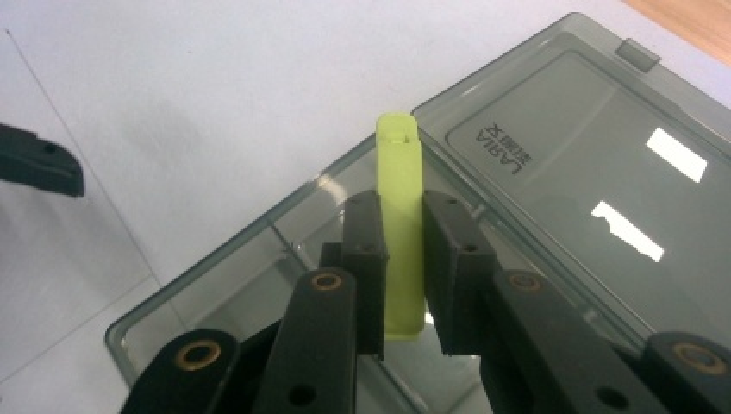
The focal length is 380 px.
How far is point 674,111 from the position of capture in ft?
0.640

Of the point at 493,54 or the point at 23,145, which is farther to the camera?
the point at 493,54

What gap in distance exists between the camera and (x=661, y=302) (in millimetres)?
160

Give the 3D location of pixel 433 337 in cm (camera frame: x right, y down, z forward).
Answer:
(2.9, 5.5, 15.7)

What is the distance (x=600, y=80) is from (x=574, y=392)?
0.690ft

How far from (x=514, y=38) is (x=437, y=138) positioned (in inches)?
3.30

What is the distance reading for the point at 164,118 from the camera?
202 mm

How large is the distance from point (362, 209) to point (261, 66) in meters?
0.157

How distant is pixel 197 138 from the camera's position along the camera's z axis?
197 millimetres

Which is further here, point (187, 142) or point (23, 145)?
point (187, 142)

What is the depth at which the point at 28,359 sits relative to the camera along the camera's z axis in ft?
0.519

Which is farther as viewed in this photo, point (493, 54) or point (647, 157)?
point (493, 54)

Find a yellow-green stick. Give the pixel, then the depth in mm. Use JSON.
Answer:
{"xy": [400, 226], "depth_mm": 96}

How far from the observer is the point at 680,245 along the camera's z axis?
0.553 feet

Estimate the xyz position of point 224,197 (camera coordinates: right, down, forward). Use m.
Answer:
(-0.069, -0.004, 0.184)

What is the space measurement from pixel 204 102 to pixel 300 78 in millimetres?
55

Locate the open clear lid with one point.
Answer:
(588,173)

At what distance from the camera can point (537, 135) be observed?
0.192 meters

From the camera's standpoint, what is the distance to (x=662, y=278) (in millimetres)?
164
